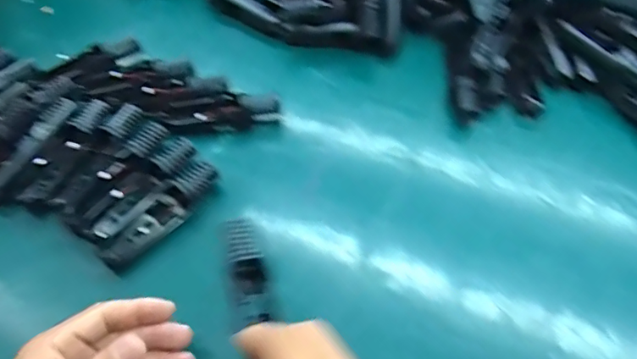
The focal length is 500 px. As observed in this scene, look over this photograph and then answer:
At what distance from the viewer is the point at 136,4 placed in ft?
2.071

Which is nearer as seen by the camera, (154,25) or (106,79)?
(106,79)

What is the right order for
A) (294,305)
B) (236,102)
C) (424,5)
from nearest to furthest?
(294,305), (236,102), (424,5)

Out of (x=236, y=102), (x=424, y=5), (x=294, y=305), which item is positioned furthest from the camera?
(x=424, y=5)

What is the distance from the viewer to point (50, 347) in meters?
0.312

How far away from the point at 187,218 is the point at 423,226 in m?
0.211

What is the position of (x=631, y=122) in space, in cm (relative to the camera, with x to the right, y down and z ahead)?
(33.3, -6.1, 53.0)

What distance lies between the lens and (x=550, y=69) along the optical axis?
54.1 centimetres

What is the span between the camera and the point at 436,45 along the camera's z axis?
0.579m

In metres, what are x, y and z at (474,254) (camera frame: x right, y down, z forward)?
(0.136, 0.065, 0.434)

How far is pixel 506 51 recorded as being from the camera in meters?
0.530

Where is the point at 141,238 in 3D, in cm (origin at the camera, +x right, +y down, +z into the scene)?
(-15.6, 5.2, 43.9)

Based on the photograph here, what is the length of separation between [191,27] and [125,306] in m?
0.397

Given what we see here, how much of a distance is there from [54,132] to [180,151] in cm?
12.6

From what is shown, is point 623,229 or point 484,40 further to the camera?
point 484,40

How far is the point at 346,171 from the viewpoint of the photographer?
0.478 meters

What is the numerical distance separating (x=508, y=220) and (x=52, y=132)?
17.30 inches

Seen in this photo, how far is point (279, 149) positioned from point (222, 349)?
0.198 meters

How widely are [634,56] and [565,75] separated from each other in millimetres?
65

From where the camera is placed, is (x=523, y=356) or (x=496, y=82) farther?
(x=496, y=82)

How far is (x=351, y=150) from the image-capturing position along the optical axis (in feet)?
1.617

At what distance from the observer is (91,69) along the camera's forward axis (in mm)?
532

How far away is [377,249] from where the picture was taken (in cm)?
43.1
